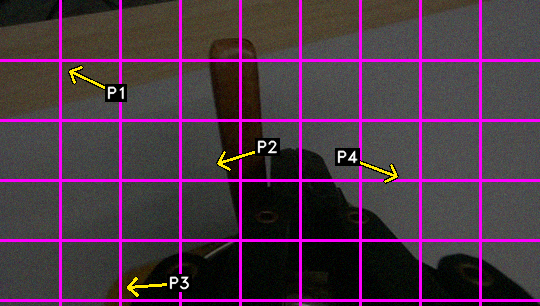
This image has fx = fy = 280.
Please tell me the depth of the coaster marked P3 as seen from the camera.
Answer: 5.3 inches
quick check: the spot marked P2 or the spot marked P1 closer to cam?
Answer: the spot marked P2
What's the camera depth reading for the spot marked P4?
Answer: 7.2 inches
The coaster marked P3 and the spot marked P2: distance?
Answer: 3.1 inches
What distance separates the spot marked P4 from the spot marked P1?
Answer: 9.5 inches
